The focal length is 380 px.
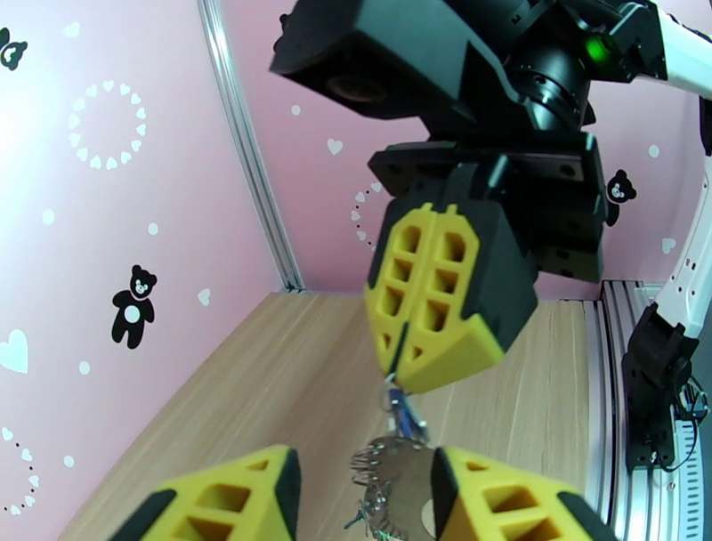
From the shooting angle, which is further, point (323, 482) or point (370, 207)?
point (370, 207)

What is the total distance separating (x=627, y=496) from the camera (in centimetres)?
27.7

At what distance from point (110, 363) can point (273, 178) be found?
0.549m

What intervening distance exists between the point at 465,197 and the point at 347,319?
613 mm

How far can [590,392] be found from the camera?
1.404ft

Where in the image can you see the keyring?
[405,482]

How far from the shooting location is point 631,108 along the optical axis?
44.0cm

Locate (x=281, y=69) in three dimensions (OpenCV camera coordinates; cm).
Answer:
(-2.3, -5.9, 9.0)

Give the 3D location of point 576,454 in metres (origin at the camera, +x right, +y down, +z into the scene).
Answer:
(0.254, 0.208, 0.353)

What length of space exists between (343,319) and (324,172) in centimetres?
31.4

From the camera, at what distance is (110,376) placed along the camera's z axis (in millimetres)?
518

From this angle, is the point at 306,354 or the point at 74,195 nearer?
the point at 74,195

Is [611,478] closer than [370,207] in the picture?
Yes

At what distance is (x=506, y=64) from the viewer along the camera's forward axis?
151 mm

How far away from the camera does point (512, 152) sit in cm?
12.6

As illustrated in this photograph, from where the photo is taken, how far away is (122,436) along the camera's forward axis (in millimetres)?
518

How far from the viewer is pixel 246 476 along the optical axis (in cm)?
7.1

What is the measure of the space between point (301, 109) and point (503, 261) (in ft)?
2.350
